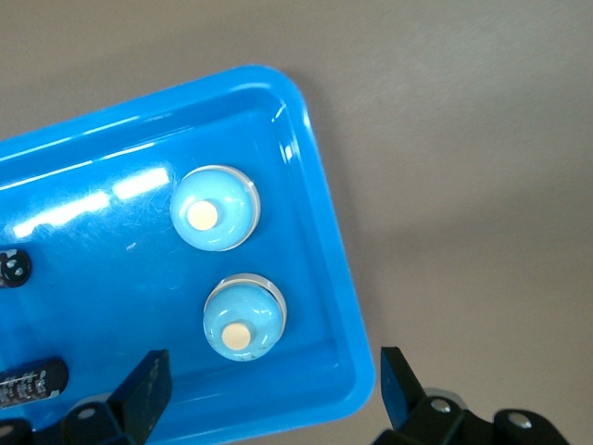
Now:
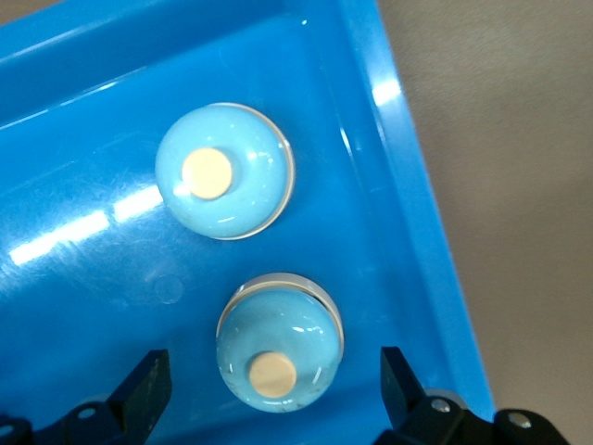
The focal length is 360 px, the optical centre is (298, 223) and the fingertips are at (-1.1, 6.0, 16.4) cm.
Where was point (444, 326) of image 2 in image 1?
[342, 315]
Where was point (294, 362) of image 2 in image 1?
[250, 329]
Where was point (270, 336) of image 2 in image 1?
[237, 314]
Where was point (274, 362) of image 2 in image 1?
[238, 329]
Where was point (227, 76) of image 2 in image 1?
[219, 144]
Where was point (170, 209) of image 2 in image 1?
[178, 232]
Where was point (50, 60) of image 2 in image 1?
[116, 132]
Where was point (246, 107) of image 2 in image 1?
[229, 168]
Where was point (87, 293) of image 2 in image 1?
[117, 278]
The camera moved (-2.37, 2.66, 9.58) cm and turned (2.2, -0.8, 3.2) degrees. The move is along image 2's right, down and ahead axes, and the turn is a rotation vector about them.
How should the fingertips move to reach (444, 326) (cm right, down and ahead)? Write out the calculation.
Match in image 1: (342, 315)
Lens distortion: small
Corrected for the turn = (342, 315) rotated by (-2.2, 0.8, -3.2) degrees = (353, 327)
Shift in x = 353 - 444 = -91 px
Pixels from centre = 353 - 298 = 55 px
Depth = (focal length · move right - pixels from centre · move ahead) / shift = (360 · (-2.37) - 55 · 9.58) / (-91) = (-853.2 - 526.9) / (-91) = -1380.1 / (-91) = 15.2 cm
Right of the camera = (x - centre x) · depth / focal length = (444 - 298) · 15.2 / 360 = 6.2 cm
Down from the camera = (y - centre y) · depth / focal length = (326 - 223) · 15.2 / 360 = 4.3 cm
From the fingertips = (right, down, depth) - fingertips = (6.2, 4.3, 15.2) - (-1.1, 6.0, 16.4) = (7.3, -1.7, -1.2) cm
Between the fingers? no
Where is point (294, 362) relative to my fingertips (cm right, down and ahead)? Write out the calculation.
Match in image 1: (250, 329)
Lens distortion: small
Corrected for the turn = (250, 329) rotated by (-2.2, 0.8, -3.2) degrees = (261, 346)
Shift in x = 261 - 294 = -33 px
Pixels from centre = 261 - 298 = -37 px
Depth = (focal length · move right - pixels from centre · move ahead) / shift = (360 · (-2.37) - (-37) · 9.58) / (-33) = (-853.2 - (-354.46)) / (-33) = -498.74 / (-33) = 15.1 cm
Right of the camera = (x - centre x) · depth / focal length = (294 - 298) · 15.1 / 360 = -0.2 cm
Down from the camera = (y - centre y) · depth / focal length = (362 - 223) · 15.1 / 360 = 5.8 cm
From the fingertips = (right, down, depth) - fingertips = (-0.2, 5.8, 15.1) - (-1.1, 6.0, 16.4) = (0.9, -0.2, -1.3) cm
Between the fingers? yes
